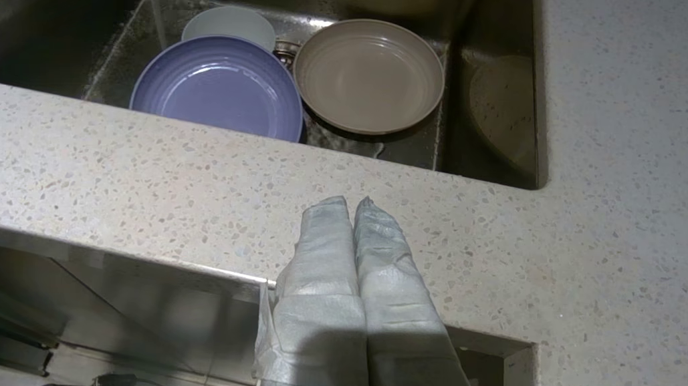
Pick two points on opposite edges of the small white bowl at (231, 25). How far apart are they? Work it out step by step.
Real size: about 12.0 cm
Edges: (189, 20), (275, 32)
Size in the image = sqrt((275 - 189)^2 + (32 - 20)^2) = 87 px
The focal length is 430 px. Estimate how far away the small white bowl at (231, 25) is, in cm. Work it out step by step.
Distance = focal length * real size / size in the image = 430 * 12.0 / 87 = 59.3 cm
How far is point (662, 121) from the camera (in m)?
0.301
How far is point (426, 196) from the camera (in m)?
0.267
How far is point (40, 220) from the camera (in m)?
0.250
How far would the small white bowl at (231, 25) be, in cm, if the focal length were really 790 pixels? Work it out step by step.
Distance = focal length * real size / size in the image = 790 * 12.0 / 87 = 109.0 cm
